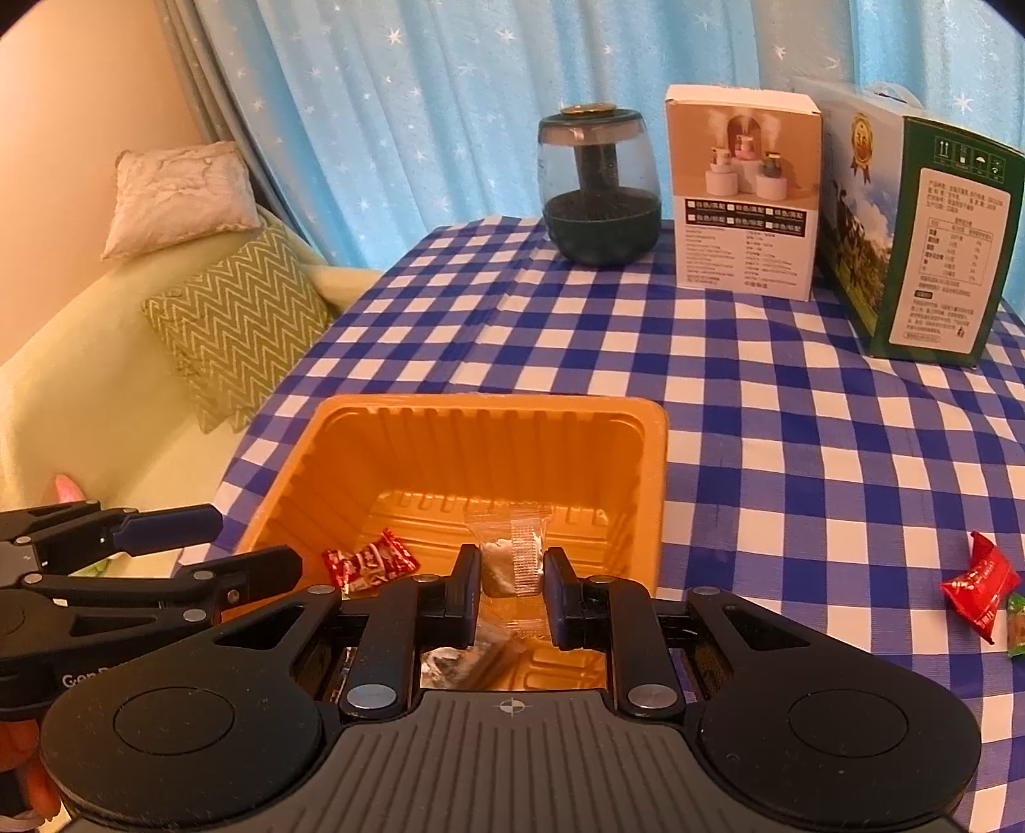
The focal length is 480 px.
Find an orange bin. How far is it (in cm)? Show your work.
Location: (403, 464)
Edge pixels: (451, 565), (454, 395)
Apparent span = sqrt((454 - 451)**2 + (565 - 395)**2) = 170 px
True span ~ 9.9 cm
Depth = focal length * true span / apparent span = 480 * 9.9 / 170 = 28.0 cm
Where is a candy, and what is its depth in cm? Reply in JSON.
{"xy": [385, 559], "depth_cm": 27.1}
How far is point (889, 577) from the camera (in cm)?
19.8
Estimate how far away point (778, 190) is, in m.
0.313
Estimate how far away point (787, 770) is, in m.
0.038
